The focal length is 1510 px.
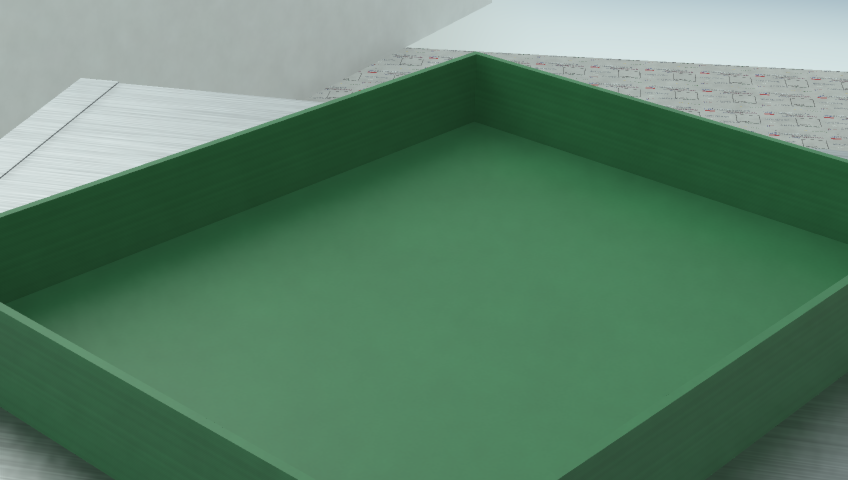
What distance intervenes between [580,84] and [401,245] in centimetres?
9.5

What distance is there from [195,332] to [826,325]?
157mm

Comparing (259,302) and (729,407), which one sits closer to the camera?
(729,407)

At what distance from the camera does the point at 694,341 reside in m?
0.39

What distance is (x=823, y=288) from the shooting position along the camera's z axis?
0.42m

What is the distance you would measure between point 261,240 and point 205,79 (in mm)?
3823

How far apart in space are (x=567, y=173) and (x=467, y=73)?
56mm

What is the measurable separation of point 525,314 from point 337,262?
0.06m

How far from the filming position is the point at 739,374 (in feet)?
1.09

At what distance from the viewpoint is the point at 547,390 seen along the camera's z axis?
364 mm

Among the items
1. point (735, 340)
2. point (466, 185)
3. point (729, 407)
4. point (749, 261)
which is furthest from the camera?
point (466, 185)

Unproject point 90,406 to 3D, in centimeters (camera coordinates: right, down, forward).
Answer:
(-7.3, 3.6, 32.9)

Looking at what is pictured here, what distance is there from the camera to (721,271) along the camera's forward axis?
42.4 cm

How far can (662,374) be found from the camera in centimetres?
37.2

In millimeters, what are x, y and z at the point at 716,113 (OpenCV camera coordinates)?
(893, -386, 4613)

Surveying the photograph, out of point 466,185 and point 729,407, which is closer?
point 729,407

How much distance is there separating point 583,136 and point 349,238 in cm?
10.0

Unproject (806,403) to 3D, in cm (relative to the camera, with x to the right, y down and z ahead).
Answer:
(9.3, 4.0, 36.6)

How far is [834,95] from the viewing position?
478.0 cm

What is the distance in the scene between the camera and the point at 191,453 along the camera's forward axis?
0.31 m

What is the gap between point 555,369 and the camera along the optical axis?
0.37m

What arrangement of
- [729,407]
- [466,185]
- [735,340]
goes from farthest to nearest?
[466,185] > [735,340] > [729,407]
